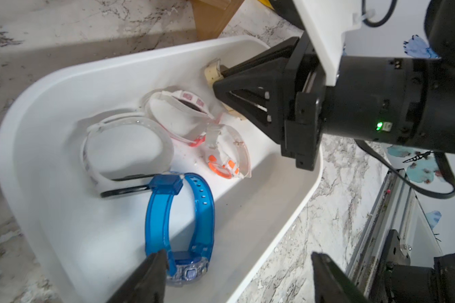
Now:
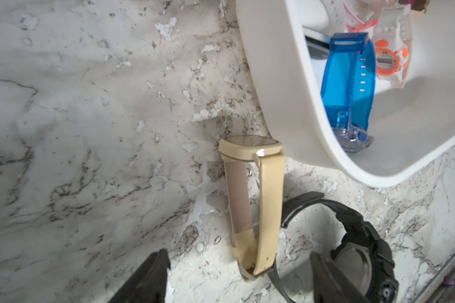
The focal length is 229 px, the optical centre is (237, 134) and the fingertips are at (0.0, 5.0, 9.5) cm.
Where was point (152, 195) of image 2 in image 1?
out of view
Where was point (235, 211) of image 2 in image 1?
out of view
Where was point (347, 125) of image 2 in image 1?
[174, 268]
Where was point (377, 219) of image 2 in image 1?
out of view
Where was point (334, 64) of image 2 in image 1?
[155, 206]
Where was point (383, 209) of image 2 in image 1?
[257, 294]
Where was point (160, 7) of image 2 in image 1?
out of view
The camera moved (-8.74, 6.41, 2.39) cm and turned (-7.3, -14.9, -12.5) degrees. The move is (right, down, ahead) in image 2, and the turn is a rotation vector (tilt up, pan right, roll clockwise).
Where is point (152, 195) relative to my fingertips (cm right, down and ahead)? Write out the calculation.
In image 1: out of view, so can't triangulate
Depth ≈ 13.0 cm
Right of the camera ≈ -4.8 cm
Down from the camera ≈ 3.2 cm
Offset = (right, down, depth) - fingertips = (-4.8, 3.2, 13.0) - (0.0, 5.0, 9.5) = (-4.8, -1.8, 3.5) cm
Between the fingers? no
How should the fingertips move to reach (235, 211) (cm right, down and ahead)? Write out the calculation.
In image 1: out of view, so can't triangulate
Depth ≈ 14.2 cm
Right of the camera ≈ -0.1 cm
Down from the camera ≈ 4.5 cm
Offset = (right, down, depth) - fingertips = (-0.1, 4.5, 14.2) - (0.0, 5.0, 9.5) = (-0.1, -0.5, 4.7) cm
Between the fingers? no
